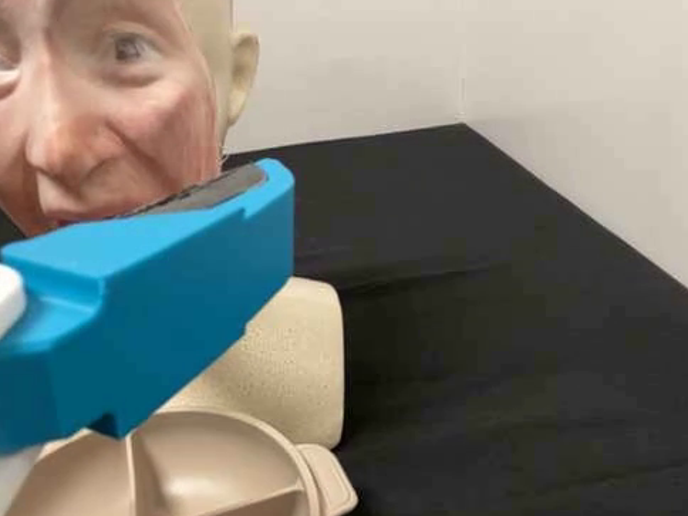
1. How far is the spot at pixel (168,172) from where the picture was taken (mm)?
261 millimeters.
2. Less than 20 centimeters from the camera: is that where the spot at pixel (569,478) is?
Nope.
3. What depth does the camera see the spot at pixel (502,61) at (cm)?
78 centimeters.
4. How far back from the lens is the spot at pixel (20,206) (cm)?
27 centimeters.
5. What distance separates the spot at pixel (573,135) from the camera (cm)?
63 centimeters.
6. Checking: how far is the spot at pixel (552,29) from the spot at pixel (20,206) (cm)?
57 centimeters.
